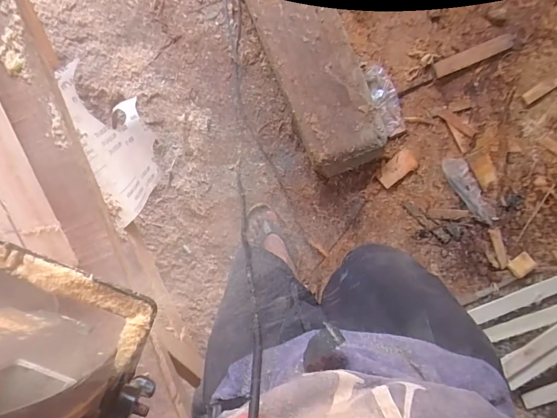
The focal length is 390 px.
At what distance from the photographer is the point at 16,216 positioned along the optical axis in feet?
1.09

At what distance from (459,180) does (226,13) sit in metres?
0.87

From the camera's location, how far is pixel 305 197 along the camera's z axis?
4.013ft

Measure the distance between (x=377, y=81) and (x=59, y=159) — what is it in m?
1.04

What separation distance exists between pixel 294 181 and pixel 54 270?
1.03m

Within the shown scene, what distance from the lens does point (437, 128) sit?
4.060 ft

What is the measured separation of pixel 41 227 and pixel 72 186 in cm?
5.4

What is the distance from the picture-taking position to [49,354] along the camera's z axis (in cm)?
16.5

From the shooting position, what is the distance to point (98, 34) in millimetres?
1165

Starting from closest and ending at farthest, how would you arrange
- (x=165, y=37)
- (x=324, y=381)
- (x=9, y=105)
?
1. (x=324, y=381)
2. (x=9, y=105)
3. (x=165, y=37)

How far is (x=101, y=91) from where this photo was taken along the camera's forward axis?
1155 millimetres

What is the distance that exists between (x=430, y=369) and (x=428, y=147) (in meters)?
0.98

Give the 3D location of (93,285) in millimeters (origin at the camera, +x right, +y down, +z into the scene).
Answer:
(-102, 42, 215)

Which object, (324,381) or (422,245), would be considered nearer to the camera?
(324,381)

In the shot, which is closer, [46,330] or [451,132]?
[46,330]

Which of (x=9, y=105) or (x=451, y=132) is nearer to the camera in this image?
(x=9, y=105)

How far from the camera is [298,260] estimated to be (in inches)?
48.40

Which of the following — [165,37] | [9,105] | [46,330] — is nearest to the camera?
[46,330]

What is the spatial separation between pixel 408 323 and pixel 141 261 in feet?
1.79

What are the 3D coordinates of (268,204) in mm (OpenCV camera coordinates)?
(-32, -14, 1197)

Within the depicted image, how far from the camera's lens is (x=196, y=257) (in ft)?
3.96

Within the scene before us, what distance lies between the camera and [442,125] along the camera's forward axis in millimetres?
1234

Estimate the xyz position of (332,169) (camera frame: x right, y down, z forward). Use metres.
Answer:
(0.157, -0.115, 1.150)
